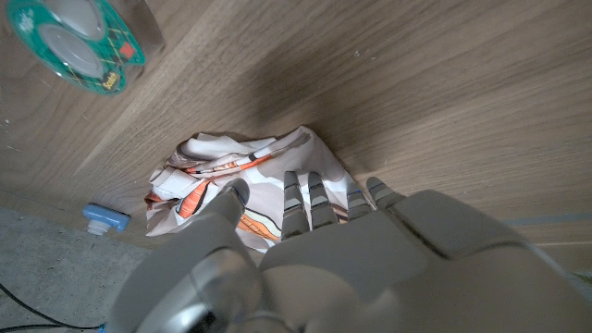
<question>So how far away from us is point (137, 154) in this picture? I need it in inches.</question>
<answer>Maybe 10.0 in.</answer>
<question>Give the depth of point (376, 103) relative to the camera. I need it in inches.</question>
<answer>The camera is 6.0 in from point (376, 103).</answer>
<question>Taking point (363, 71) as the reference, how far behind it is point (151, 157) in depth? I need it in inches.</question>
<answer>by 4.8 in</answer>
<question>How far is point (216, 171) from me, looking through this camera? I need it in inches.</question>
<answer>8.8 in, roughly.</answer>
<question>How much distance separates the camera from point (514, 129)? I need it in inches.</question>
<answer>The depth is 6.1 in.</answer>
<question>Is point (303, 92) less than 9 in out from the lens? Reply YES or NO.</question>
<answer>YES</answer>
